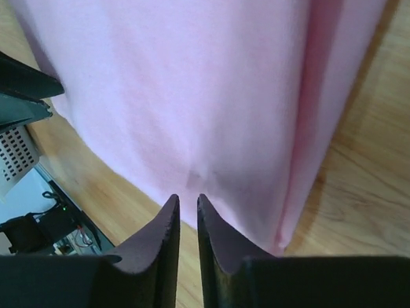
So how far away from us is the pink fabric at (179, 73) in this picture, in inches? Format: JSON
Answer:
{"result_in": 5.2}
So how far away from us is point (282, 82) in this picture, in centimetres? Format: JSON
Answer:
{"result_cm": 9.6}
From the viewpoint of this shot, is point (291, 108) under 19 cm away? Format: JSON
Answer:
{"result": true}
